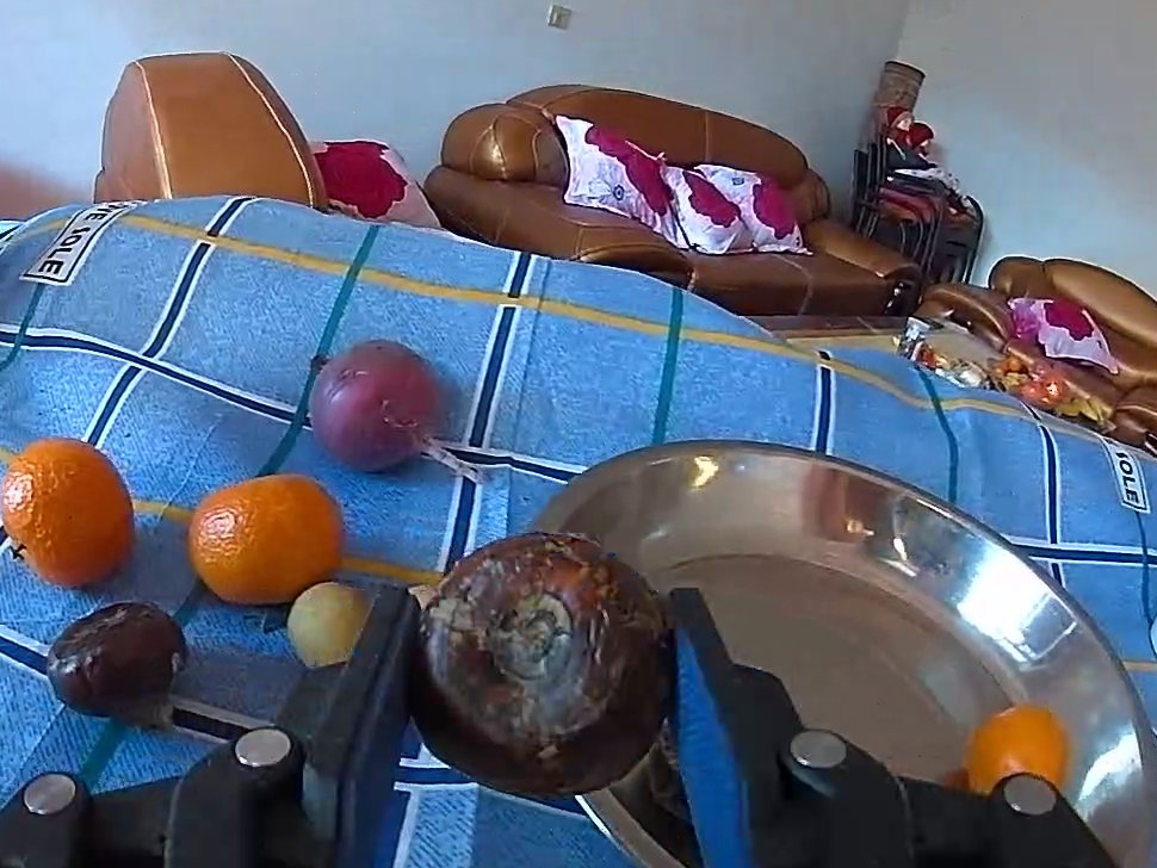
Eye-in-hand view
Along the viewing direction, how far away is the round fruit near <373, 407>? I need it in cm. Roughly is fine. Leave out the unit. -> 27
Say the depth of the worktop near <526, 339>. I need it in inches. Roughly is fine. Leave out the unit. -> 13
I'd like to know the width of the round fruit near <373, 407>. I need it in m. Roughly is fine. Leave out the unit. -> 0.05
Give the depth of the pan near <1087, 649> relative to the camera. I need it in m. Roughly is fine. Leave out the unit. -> 0.21
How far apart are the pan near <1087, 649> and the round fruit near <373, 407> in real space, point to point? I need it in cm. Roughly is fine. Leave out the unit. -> 30
